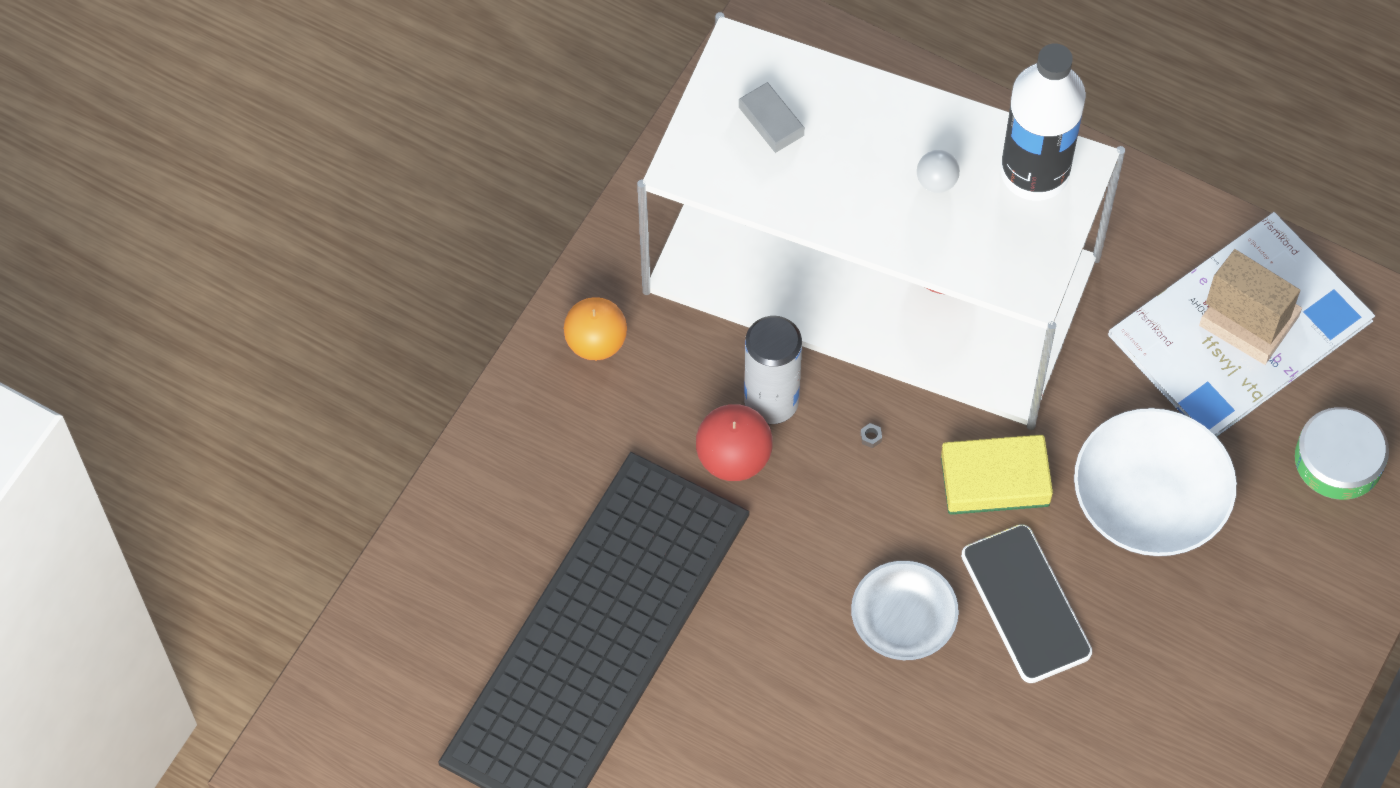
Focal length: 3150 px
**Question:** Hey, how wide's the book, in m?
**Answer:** Roughly 0.15 m.

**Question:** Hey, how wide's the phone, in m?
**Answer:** Roughly 0.07 m.

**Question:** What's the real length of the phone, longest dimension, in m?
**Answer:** Roughly 0.15 m.

